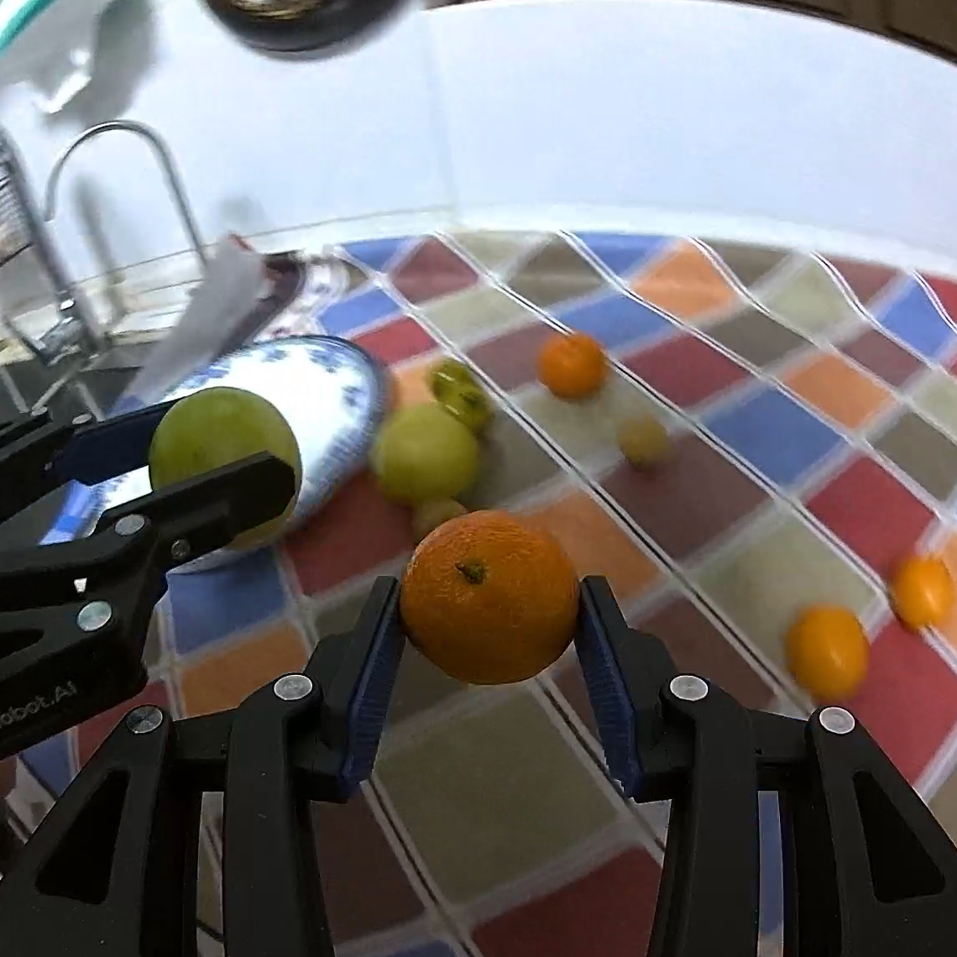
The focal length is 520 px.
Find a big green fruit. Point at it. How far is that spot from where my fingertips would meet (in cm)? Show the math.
Where the fingertips would meet: pixel (493, 593), depth ≈ 12.9 cm
Big green fruit: pixel (423, 457), depth ≈ 23.5 cm
Ahead = object depth - fingertip depth = 23.5 - 12.9 = 10.6 cm
Right of the fingertips ≈ -3.1 cm
Down from the fingertips ≈ -3.3 cm
Distance = sqrt(ahead^2 + right^2 + down^2) = sqrt(10.6^2 + (-3.1)^2 + (-3.3)^2) = 11.5 cm
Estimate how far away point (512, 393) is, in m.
0.32
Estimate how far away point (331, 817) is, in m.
0.15
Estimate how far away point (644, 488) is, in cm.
25.5
